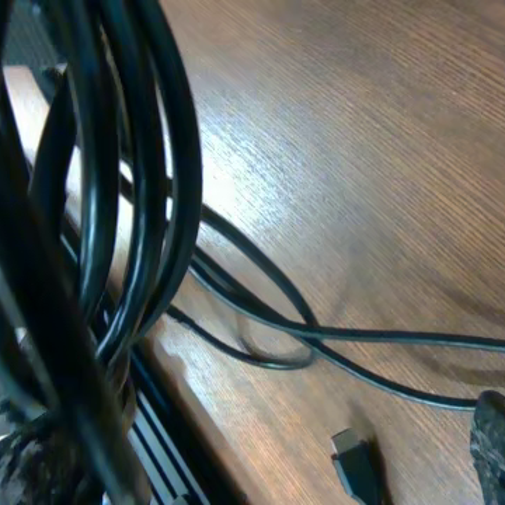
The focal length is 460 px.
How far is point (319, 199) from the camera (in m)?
0.266
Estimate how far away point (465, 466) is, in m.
0.220
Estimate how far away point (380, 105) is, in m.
0.239
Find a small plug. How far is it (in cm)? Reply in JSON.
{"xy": [355, 469], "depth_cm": 24.4}
